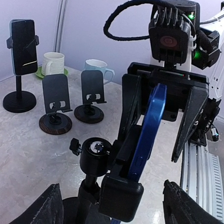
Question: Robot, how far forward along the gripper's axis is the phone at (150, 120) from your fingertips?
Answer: 13 mm.

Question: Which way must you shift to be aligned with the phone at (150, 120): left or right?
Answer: Right.

